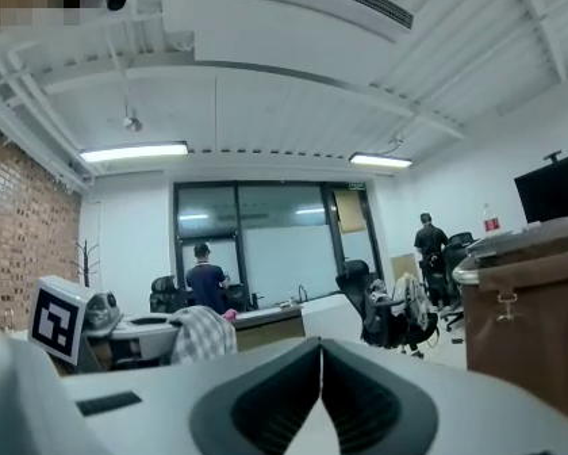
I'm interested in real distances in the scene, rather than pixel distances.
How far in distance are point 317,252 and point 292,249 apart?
16.94 inches

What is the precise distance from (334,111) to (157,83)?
196.7 cm

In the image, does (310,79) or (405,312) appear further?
(310,79)

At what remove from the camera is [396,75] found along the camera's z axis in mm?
1687

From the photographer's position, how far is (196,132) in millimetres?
2425

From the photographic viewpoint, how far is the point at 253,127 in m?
2.513

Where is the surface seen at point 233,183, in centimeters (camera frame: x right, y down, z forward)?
(-85.7, -73.2, 341.5)

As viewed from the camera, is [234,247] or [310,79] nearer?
[310,79]

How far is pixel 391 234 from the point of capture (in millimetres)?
3489

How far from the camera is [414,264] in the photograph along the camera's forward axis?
3.429 meters

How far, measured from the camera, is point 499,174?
1.961 m

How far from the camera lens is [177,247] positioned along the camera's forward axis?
2.965m

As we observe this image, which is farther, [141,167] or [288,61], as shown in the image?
[141,167]

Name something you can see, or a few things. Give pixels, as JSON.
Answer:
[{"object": "cart rail", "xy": [553, 252]}]

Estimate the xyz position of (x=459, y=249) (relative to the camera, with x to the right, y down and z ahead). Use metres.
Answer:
(1.912, 0.243, 1.735)

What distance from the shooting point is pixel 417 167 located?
11.225ft

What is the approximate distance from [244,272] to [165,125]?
2.217 m

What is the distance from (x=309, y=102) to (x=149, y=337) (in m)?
2.525
